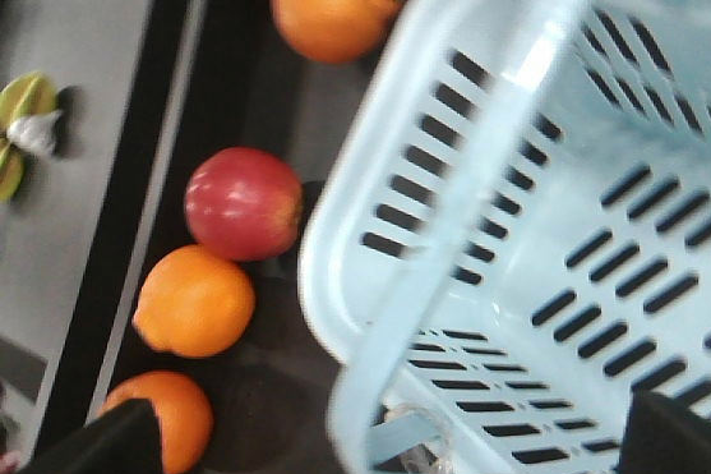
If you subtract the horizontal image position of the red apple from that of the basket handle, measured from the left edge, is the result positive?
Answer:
yes
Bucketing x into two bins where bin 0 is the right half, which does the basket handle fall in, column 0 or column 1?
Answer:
column 0
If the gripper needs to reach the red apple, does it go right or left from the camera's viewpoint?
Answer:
left
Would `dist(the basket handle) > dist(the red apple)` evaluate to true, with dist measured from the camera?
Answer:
no
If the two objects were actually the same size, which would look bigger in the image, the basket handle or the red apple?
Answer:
the basket handle
